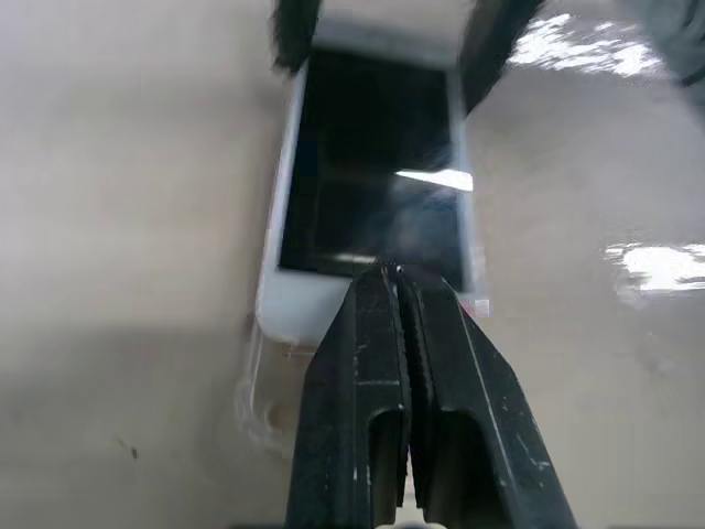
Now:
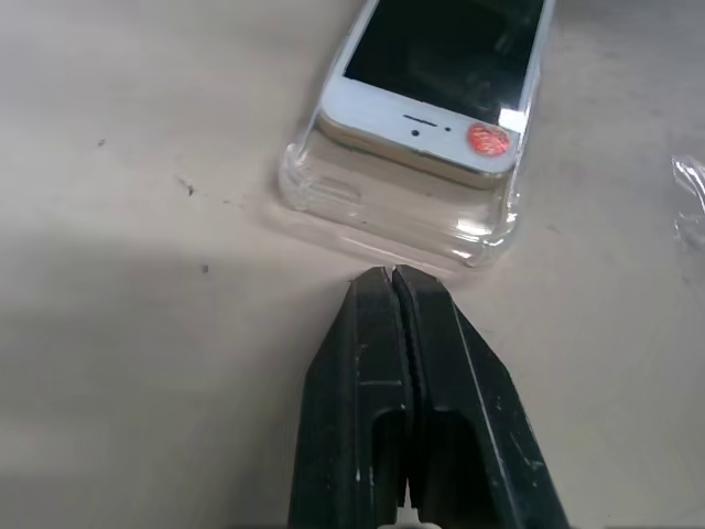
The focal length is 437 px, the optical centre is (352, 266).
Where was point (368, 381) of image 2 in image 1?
on the gripper
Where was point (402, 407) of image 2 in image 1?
on the gripper
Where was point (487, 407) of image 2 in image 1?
on the gripper
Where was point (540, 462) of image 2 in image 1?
on the gripper
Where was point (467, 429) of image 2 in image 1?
on the gripper
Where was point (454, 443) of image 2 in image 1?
on the gripper
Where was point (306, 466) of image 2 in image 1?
on the gripper
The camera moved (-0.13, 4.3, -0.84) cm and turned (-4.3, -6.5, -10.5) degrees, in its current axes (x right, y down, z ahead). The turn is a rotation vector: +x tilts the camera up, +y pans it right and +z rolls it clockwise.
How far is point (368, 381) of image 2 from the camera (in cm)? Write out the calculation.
Same point in image 1: it moves with the camera, so can't triangulate
Depth ≈ 6.2 cm
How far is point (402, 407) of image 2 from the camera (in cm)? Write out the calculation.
Same point in image 1: it moves with the camera, so can't triangulate
Depth ≈ 5.9 cm
